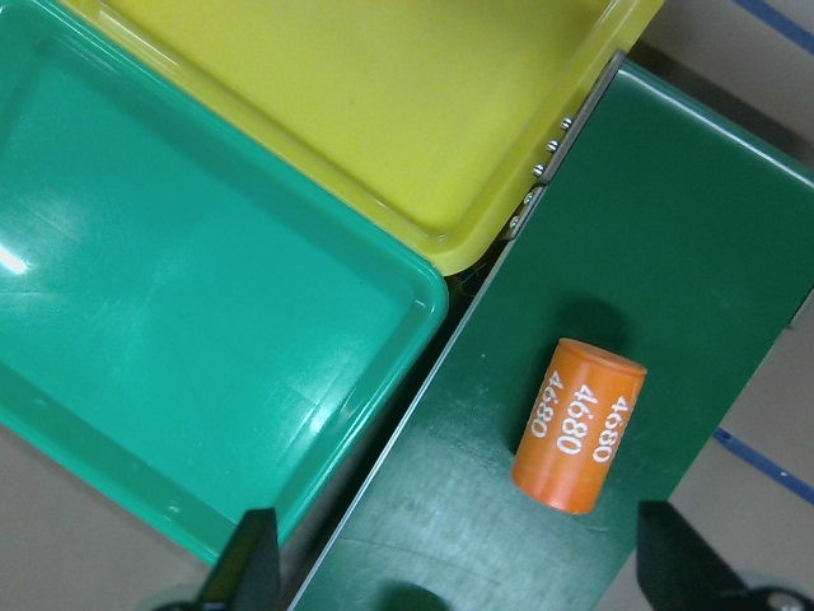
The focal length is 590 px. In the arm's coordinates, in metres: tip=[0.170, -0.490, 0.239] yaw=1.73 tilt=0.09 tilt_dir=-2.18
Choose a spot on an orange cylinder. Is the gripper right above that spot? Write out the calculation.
Orange cylinder: at (592, 385)
Spot straight below the gripper: (450, 392)
Gap right in the picture ~ 0.069 m
Gap up in the picture ~ 0.010 m
Picture right, in the arm's axes = (cos(yaw), sin(yaw)) = (cos(1.73), sin(1.73)) = (-0.159, 0.987)
Picture up, in the arm's axes = (-sin(yaw), cos(yaw)) = (-0.987, -0.159)
Move = gap right * picture right + gap up * picture up = 0.069 * (-0.159, 0.987) + 0.010 * (-0.987, -0.159) = (-0.021, 0.067) m
Target = tip + move = (0.170, -0.490) + (-0.021, 0.067) = (0.149, -0.423) m
Length of the move = sqrt((-0.021)**2 + 0.067**2) = 0.070 m
Lined up (within 0.02 m)? 0.070 >= 0.02, so no
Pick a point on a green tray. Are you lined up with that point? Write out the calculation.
Green tray: at (210, 323)
Spot straight below the gripper: (450, 392)
Gap right in the picture ~ -0.160 m
Gap up in the picture ~ 0.036 m
Picture right, in the arm's axes = (cos(yaw), sin(yaw)) = (cos(1.73), sin(1.73)) = (-0.159, 0.987)
Picture up, in the arm's axes = (-sin(yaw), cos(yaw)) = (-0.987, -0.159)
Move = gap right * picture right + gap up * picture up = -0.160 * (-0.159, 0.987) + 0.036 * (-0.987, -0.159) = (-0.010, -0.164) m
Target = tip + move = (0.170, -0.490) + (-0.010, -0.164) = (0.160, -0.654) m
Length of the move = sqrt((-0.010)**2 + (-0.164)**2) = 0.164 m
Lined up (within 0.02 m)? 0.164 >= 0.02, so no
